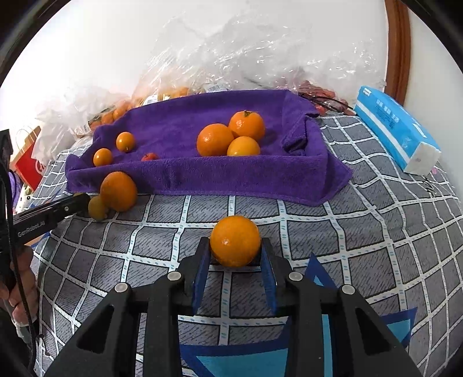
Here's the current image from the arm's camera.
Operator: open gripper how much for the large orange located at column 235, row 238?
Robot: Approximately 3.2 centimetres
Operator: Tell me how far it is between the large orange located at column 235, row 238 and the purple cloth located at column 295, row 168.
Robot: Approximately 7.5 centimetres
Operator: Guess how far the large orange located at column 235, row 238 is from the lens.
Robot: Approximately 10.5 centimetres
Operator: Which has more distance from the camera: the purple cloth located at column 295, row 168 or the blue tissue pack?
Robot: The blue tissue pack
